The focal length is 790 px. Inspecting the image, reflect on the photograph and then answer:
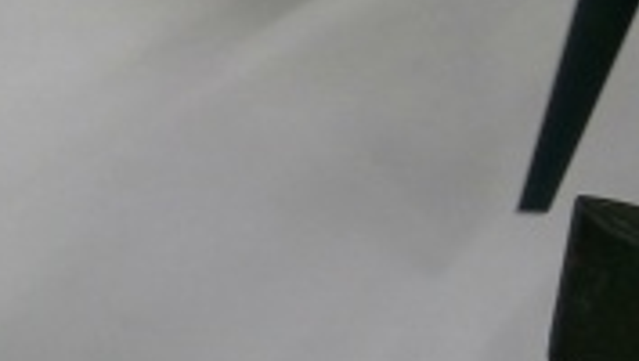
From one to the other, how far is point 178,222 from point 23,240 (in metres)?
0.040

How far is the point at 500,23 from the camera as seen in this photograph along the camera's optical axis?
287 millimetres

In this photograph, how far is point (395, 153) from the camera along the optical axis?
9.26 inches

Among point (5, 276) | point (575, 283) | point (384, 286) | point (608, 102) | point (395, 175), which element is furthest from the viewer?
point (608, 102)

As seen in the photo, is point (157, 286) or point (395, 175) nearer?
point (157, 286)

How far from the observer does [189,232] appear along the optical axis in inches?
7.90

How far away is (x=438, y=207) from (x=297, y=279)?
0.049 m

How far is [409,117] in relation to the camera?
247 millimetres

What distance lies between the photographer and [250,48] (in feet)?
0.830

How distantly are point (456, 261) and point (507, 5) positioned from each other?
12.0cm

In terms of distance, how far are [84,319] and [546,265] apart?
12.2 centimetres

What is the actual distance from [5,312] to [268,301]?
2.50 inches

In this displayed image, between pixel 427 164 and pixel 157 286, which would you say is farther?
pixel 427 164

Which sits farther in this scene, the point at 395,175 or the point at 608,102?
the point at 608,102

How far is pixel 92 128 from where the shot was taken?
217mm

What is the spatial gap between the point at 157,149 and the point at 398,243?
71 millimetres

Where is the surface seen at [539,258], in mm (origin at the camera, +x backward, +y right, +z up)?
(-220, 58, -21)

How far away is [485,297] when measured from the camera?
0.680 ft

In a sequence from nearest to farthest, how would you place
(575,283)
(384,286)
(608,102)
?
(575,283), (384,286), (608,102)

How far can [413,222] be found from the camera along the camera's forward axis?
219mm

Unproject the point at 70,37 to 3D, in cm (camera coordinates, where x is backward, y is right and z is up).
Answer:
(-24.0, -7.8, 4.5)

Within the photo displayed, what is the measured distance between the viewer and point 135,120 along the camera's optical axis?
0.729 ft

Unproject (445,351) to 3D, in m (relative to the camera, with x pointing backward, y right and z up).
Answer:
(-0.194, 0.030, -0.042)
